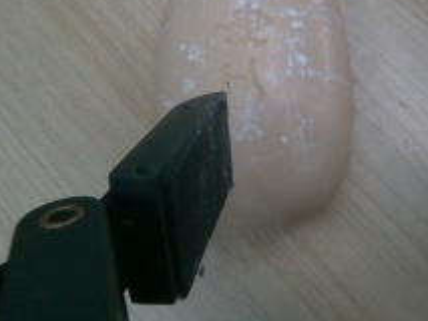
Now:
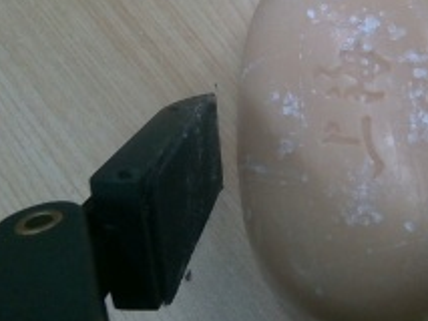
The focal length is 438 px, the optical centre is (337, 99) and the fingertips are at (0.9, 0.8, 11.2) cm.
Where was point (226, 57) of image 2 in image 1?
[154, 31]
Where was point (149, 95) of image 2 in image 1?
[90, 65]
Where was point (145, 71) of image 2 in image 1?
[87, 46]
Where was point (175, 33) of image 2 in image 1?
[113, 14]
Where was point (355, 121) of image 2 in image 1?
[243, 62]
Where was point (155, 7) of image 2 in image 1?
out of view
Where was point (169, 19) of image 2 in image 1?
[108, 3]
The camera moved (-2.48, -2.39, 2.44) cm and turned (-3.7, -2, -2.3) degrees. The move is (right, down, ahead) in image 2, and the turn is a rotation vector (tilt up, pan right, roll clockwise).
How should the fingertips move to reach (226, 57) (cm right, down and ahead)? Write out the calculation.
In image 1: (154, 31)
Lens distortion: small
Corrected for the turn = (154, 31) rotated by (3.7, 2, 2.3) degrees = (173, -4)
Shift in y = -4 - 57 = -61 px
Pixels from centre = -4 - 99 = -103 px
Depth = (focal length · move down - pixels from centre · move ahead) / shift = (438 · (-2.39) - (-103) · 2.44) / (-61) = (-1046.82 - (-251.32)) / (-61) = -795.5 / (-61) = 13.0 cm
Right of the camera = (x - centre x) · depth / focal length = (226 - 337) · 13.0 / 438 = -3.3 cm
Down from the camera = (y - centre y) · depth / focal length = (57 - 99) · 13.0 / 438 = -1.2 cm
Offset = (right, down, depth) - fingertips = (-3.3, -1.2, 13.0) - (0.9, 0.8, 11.2) = (-4.2, -2.0, 1.8) cm
Between the fingers? no
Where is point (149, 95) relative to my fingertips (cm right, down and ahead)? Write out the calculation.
In image 1: (90, 65)
Lens distortion: small
Corrected for the turn = (90, 65) rotated by (3.7, 2, 2.3) degrees = (110, 28)
Shift in y = 28 - 95 = -67 px
Pixels from centre = 28 - 99 = -71 px
Depth = (focal length · move down - pixels from centre · move ahead) / shift = (438 · (-2.39) - (-71) · 2.44) / (-67) = (-1046.82 - (-173.24)) / (-67) = -873.58 / (-67) = 13.0 cm
Right of the camera = (x - centre x) · depth / focal length = (149 - 337) · 13.0 / 438 = -5.6 cm
Down from the camera = (y - centre y) · depth / focal length = (95 - 99) · 13.0 / 438 = -0.1 cm
Offset = (right, down, depth) - fingertips = (-5.6, -0.1, 13.0) - (0.9, 0.8, 11.2) = (-6.5, -0.9, 1.8) cm
Between the fingers? no
